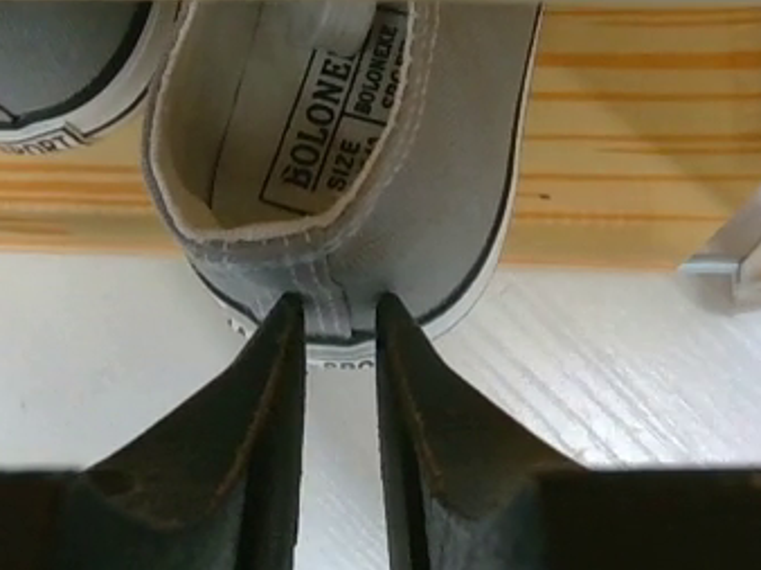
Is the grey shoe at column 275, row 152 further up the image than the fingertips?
Yep.
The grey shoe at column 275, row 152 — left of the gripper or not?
Yep.
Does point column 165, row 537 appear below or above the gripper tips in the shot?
Below.
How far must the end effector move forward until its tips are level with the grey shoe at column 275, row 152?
Roughly 2.3 centimetres.
